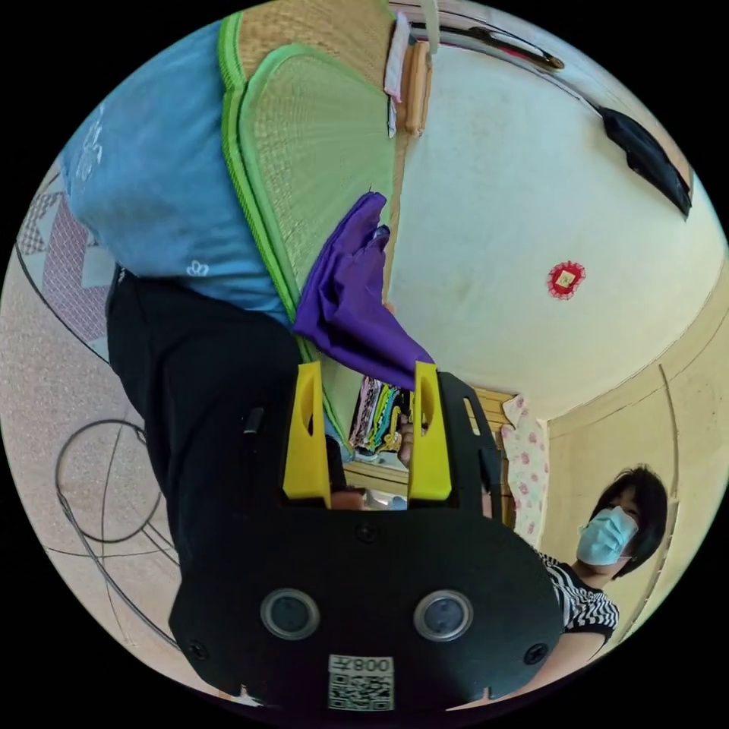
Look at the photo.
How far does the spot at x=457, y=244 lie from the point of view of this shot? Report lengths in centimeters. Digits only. 143.1
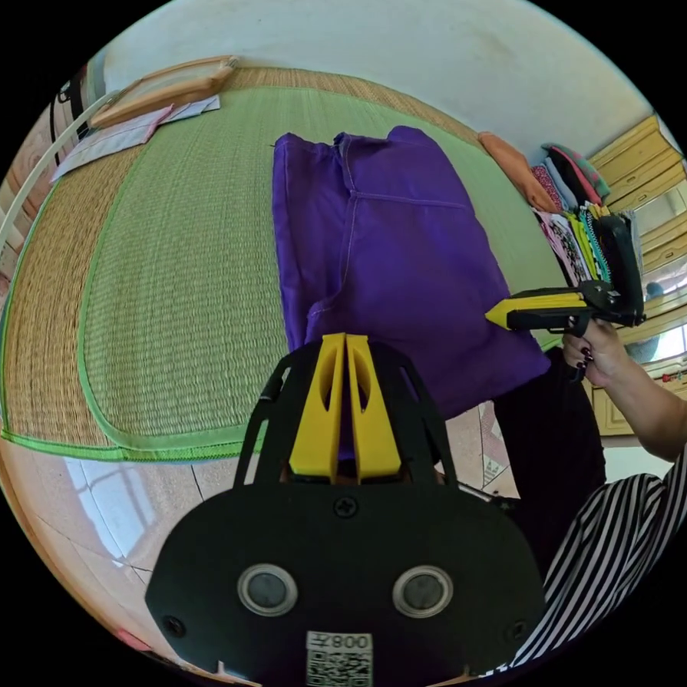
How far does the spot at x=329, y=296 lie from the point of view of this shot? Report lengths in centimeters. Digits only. 28.4
